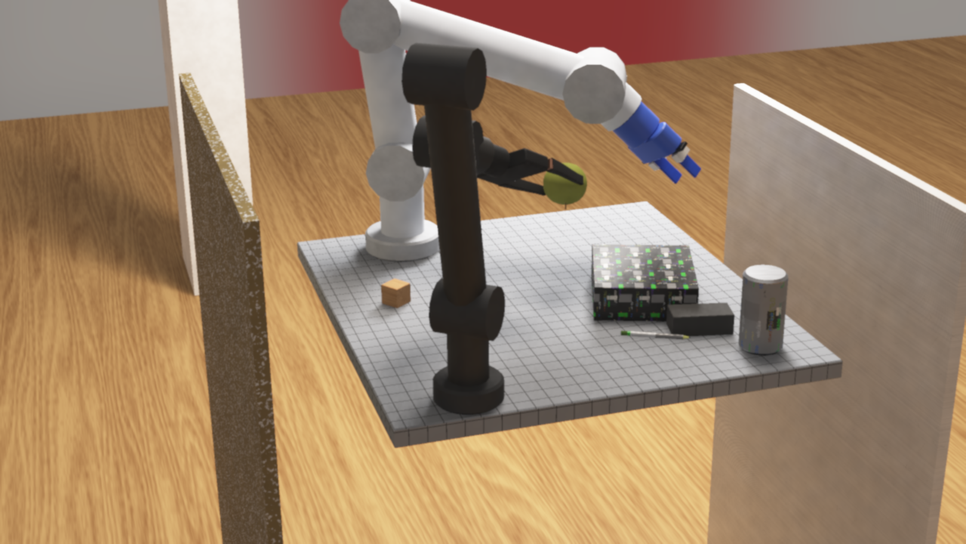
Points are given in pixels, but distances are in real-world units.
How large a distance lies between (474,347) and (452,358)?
0.122 ft

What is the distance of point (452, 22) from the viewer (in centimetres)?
235.0

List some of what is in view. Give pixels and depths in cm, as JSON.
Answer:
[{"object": "can", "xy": [763, 310], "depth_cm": 209.6}, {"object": "cube", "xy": [395, 293], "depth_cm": 229.1}]

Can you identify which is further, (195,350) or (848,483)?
(195,350)

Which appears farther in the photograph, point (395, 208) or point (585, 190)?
point (395, 208)

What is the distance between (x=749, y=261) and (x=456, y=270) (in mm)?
1032

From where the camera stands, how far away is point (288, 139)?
5.943 metres

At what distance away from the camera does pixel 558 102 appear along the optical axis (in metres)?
6.421

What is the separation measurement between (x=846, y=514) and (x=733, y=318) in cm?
55.1

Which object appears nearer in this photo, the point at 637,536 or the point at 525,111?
the point at 637,536

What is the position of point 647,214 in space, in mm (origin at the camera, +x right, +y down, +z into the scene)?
(309, -109, 2693)

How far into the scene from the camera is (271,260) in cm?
470.5

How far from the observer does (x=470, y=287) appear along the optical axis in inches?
74.95

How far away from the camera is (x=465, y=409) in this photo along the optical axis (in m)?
1.959

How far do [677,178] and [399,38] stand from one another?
0.531 metres

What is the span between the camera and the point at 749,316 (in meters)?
2.111

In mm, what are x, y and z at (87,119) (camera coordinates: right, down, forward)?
(-1729, -664, 6239)

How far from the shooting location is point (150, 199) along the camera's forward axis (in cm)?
527.4
